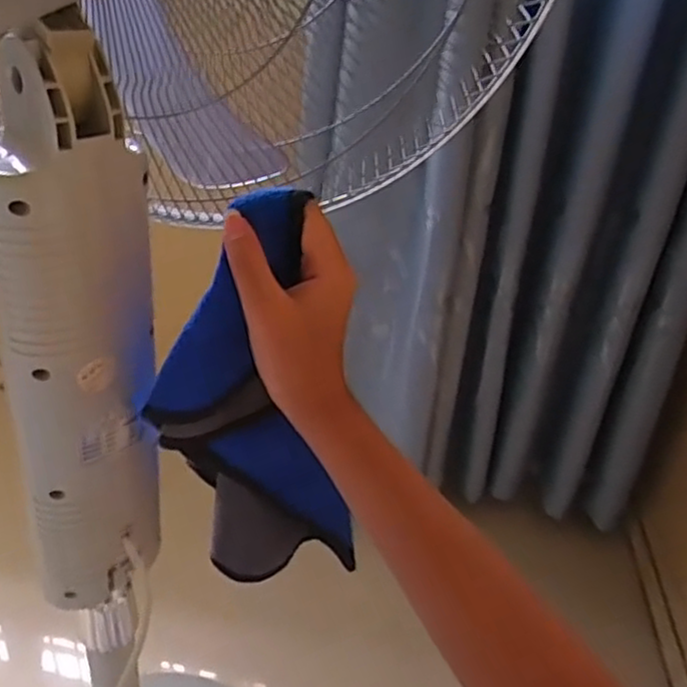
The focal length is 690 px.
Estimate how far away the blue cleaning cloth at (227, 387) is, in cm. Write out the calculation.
Opposite edges: (232, 201), (277, 574)
Real size ≈ 23.8 cm
Size in the image = √((277 − 232)² + (574 − 201)²) = 376 px
Distance = focal length × real size ÷ size in the image = 690 × 23.8 ÷ 376 = 43.7 cm
